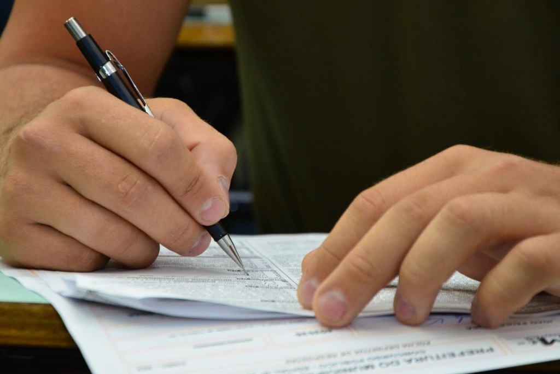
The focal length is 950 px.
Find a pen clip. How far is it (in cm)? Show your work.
Pixel: (130, 81)
Endpoints: (108, 50), (153, 116)
Size in the image = √((153 - 108)² + (116 - 50)²) = 80 px
Real size ≈ 3.6 cm
Depth = focal length · real size / size in the image = 950 · 3.6 / 80 = 42.8 cm
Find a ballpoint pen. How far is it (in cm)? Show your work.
Pixel: (136, 99)
Endpoints: (73, 17), (246, 272)
Size in the image = √((246 - 73)² + (272 - 17)²) = 308 px
Real size ≈ 13.4 cm
Depth = focal length · real size / size in the image = 950 · 13.4 / 308 = 41.3 cm
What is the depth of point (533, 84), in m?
0.59
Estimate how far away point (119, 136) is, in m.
0.38
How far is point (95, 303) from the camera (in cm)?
35.6
